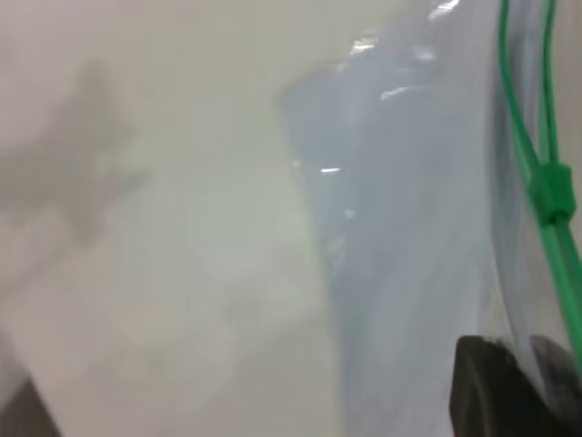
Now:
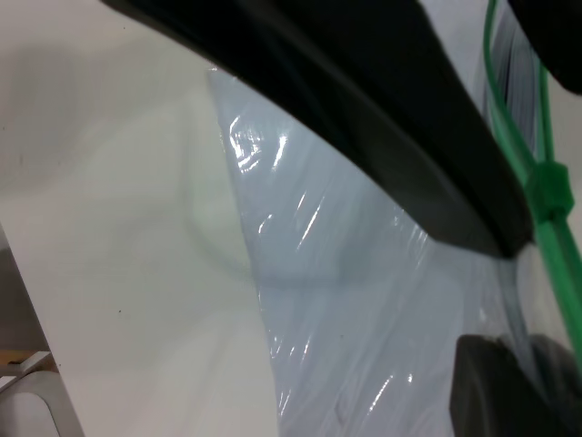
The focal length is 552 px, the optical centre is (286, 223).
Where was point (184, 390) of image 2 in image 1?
out of view
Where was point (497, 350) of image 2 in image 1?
on the gripper
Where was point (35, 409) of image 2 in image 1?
out of view
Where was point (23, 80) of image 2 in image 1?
[15, 202]
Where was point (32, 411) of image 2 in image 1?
out of view
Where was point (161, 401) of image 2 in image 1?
out of view
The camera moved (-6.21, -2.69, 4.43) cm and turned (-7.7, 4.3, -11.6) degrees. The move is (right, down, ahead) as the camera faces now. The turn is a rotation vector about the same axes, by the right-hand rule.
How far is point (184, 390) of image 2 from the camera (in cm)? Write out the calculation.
In image 1: out of view, so can't triangulate
Estimated depth ~ 32.7 cm
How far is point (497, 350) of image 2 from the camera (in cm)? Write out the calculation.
In image 1: it moves with the camera, so can't triangulate
Estimated depth ~ 11.5 cm
